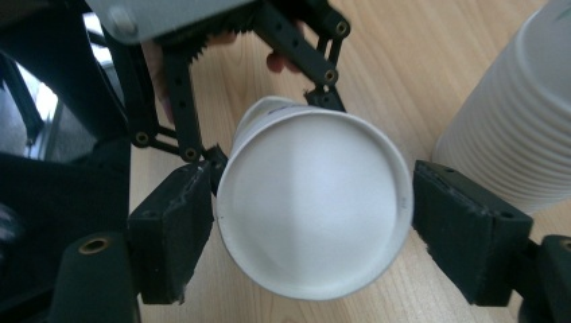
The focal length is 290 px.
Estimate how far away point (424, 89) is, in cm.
23.3
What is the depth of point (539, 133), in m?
0.117
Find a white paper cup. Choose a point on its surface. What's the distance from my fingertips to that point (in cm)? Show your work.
Where the fingertips would meet: pixel (308, 178), depth ≈ 11.2 cm
White paper cup: pixel (314, 199), depth ≈ 8.7 cm
Ahead = object depth - fingertip depth = 8.7 - 11.2 = -2.5 cm
Right of the fingertips ≈ 0.0 cm
Down from the fingertips ≈ 0.5 cm
Total distance = √(ahead² + right² + down²) = √((-2.5)² + 0.0² + 0.5²) = 2.5 cm
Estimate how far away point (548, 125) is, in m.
0.112
